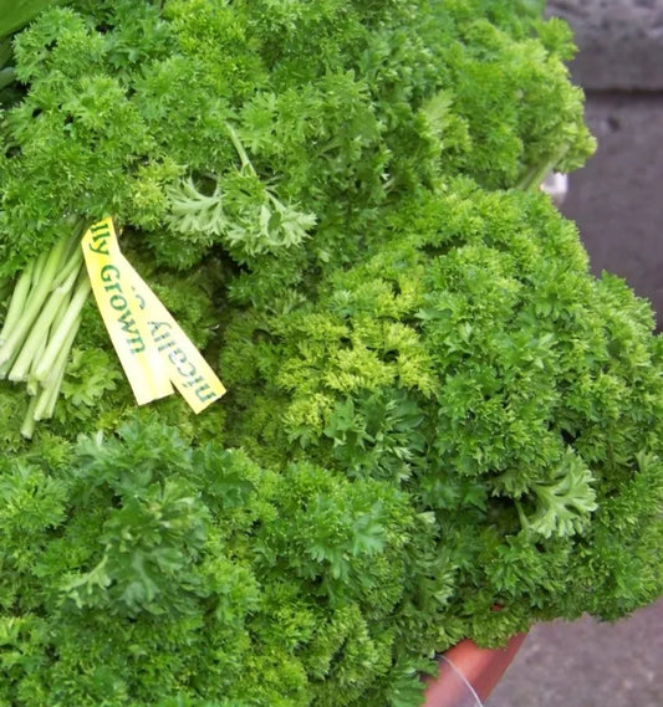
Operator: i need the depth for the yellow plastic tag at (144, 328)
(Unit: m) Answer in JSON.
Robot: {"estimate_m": 0.700}
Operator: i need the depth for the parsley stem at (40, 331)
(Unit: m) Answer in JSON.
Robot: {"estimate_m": 0.685}
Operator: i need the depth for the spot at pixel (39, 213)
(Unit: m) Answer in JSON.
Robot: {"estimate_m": 0.674}
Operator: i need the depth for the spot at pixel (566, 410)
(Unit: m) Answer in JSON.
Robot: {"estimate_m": 0.709}
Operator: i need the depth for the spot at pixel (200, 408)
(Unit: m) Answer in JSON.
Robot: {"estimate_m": 0.708}
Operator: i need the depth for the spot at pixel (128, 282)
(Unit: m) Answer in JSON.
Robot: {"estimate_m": 0.699}
